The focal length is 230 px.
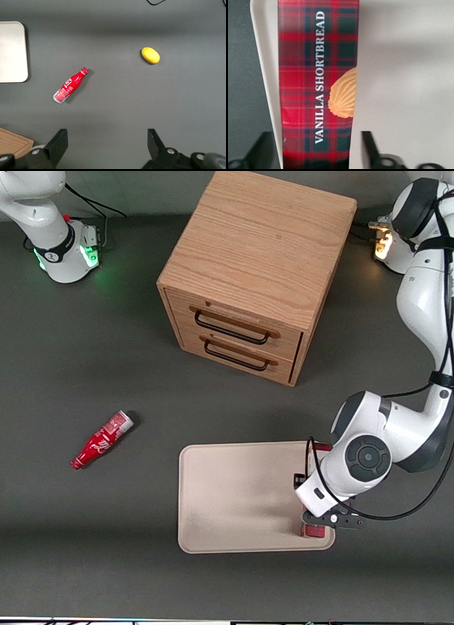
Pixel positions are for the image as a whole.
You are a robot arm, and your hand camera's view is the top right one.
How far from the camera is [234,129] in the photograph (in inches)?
8.79

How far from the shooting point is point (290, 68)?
114 mm

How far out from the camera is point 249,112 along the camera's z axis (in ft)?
0.726

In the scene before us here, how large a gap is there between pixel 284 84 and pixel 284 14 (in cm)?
3.5

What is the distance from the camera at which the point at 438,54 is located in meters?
0.228

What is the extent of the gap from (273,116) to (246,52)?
2.67 inches

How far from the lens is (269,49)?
0.691 feet

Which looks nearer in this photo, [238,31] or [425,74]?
[238,31]

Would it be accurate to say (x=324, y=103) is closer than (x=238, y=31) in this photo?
Yes

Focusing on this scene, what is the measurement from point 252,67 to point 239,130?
0.215 feet

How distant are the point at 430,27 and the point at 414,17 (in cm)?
2.0

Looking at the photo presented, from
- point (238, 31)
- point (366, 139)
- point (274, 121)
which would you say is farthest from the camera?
point (274, 121)

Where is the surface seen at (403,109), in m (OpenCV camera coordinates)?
(0.064, 0.025, 0.237)

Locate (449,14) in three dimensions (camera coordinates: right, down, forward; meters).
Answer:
(0.106, -0.069, 0.220)

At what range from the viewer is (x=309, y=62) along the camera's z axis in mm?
115

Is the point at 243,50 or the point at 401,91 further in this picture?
the point at 401,91

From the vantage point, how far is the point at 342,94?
12.0 cm

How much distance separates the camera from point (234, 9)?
0.199 meters

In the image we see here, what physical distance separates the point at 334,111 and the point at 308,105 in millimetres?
14

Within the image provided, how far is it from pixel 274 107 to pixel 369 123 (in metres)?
0.096

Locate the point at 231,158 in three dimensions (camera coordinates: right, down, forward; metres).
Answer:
(-0.111, 0.074, 0.230)

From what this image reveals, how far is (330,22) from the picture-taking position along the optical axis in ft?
0.365

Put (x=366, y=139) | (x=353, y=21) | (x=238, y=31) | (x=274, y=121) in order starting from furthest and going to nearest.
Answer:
(x=274, y=121) → (x=238, y=31) → (x=366, y=139) → (x=353, y=21)
